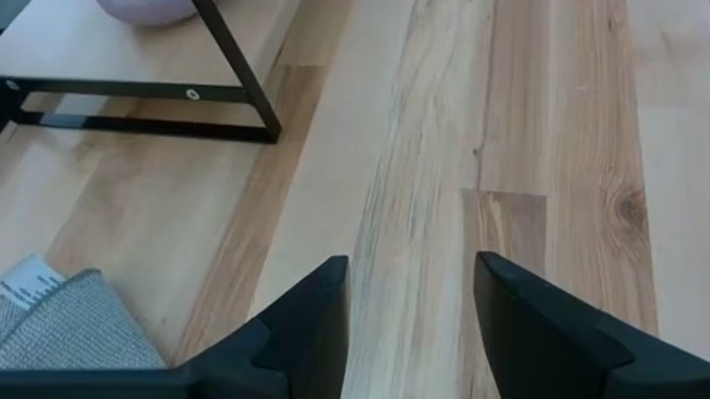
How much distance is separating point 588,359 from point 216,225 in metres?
0.224

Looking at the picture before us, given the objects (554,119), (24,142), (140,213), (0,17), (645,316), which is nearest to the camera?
(645,316)

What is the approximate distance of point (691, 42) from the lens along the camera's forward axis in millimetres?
259

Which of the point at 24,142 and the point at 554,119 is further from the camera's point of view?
the point at 24,142

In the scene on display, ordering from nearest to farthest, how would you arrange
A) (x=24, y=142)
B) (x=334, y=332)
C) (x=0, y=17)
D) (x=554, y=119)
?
1. (x=334, y=332)
2. (x=554, y=119)
3. (x=24, y=142)
4. (x=0, y=17)

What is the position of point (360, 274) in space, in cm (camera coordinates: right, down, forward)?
(0.3, 3.5, 22.8)

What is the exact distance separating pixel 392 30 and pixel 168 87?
0.473ft

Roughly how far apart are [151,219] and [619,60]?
27.6 centimetres

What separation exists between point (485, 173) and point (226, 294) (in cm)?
14.1

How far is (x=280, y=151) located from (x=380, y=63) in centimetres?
8.4

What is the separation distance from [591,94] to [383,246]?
14.0 cm

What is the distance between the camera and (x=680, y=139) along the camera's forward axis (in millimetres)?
230

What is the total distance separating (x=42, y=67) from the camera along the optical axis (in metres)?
0.289

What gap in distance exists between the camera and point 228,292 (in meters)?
0.236

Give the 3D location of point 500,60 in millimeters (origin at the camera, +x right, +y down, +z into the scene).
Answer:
(86, -82, 280)

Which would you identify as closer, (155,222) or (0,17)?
(155,222)

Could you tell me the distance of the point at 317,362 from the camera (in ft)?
0.237

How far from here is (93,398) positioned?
3.6cm

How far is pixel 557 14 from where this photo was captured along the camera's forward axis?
0.290 metres

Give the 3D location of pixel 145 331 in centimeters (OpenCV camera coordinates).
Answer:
(-10.1, 6.3, 23.4)

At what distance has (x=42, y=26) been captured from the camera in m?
0.313

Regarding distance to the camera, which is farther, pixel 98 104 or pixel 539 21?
pixel 98 104

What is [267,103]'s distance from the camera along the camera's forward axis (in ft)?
0.853
